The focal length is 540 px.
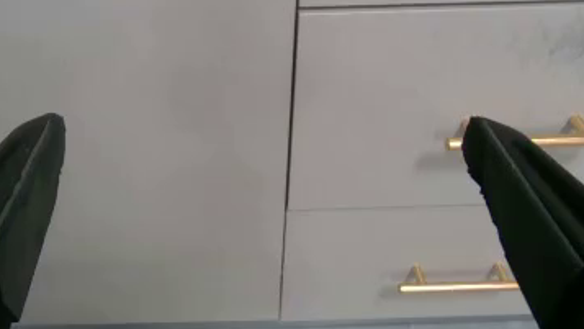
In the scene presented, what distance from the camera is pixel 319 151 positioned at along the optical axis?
537 millimetres

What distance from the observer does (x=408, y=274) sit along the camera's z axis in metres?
0.72

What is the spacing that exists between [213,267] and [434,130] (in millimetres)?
322

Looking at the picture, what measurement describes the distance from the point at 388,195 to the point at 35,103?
372mm

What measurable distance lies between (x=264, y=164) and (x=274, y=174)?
0.02 meters

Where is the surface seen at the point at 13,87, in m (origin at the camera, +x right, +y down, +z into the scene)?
(-0.247, -0.068, 0.446)

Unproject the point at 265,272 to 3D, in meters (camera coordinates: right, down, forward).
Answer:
(-0.036, 0.137, 0.687)

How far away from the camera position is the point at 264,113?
0.49 meters

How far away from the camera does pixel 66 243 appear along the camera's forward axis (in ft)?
2.04

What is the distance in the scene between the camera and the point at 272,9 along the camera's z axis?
41.7 centimetres

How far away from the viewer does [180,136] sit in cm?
50.6

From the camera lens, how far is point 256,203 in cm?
58.8

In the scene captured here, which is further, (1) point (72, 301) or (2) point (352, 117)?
(1) point (72, 301)

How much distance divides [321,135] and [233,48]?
0.13 meters

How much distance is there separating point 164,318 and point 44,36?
0.47 meters

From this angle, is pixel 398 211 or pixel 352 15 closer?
pixel 352 15

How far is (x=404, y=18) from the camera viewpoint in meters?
0.43

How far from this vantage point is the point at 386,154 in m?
0.55

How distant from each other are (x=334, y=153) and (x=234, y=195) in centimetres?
11.8

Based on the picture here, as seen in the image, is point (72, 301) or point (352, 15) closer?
point (352, 15)

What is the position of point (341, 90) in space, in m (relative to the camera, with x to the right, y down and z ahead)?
(0.042, -0.066, 0.483)
